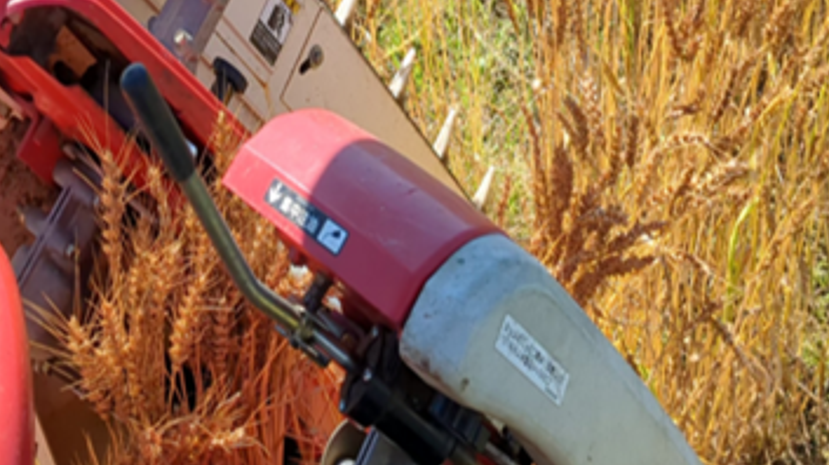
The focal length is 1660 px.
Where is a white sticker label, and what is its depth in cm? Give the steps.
Pixel: (531, 360)
Endpoints: (501, 325), (564, 395)
Size in the image = sqrt((564 - 501)^2 + (395 - 325)^2) = 94 px
Physical size ≈ 7.4 cm
Distance = focal length * physical size / size in the image = 1660 * 7.4 / 94 = 130.7 cm
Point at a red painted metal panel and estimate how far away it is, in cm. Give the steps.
Pixel: (355, 207)
Endpoints: (252, 139), (437, 266)
Size in the image = sqrt((437 - 252)^2 + (266 - 139)^2) = 224 px
Physical size ≈ 17.9 cm
Distance = focal length * physical size / size in the image = 1660 * 17.9 / 224 = 132.7 cm
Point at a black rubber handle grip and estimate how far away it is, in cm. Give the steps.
Pixel: (158, 120)
Endpoints: (130, 66), (186, 179)
Size in the image = sqrt((186 - 130)^2 + (179 - 66)^2) = 126 px
Physical size ≈ 8.9 cm
Distance = focal length * physical size / size in the image = 1660 * 8.9 / 126 = 117.3 cm
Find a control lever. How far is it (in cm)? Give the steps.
Pixel: (212, 219)
Endpoints: (120, 76), (348, 372)
Size in the image = sqrt((348 - 120)^2 + (372 - 76)^2) = 374 px
Physical size ≈ 26.6 cm
Distance = focal length * physical size / size in the image = 1660 * 26.6 / 374 = 118.1 cm
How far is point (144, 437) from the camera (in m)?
1.74
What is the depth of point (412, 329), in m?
1.25
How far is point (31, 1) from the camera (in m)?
1.70
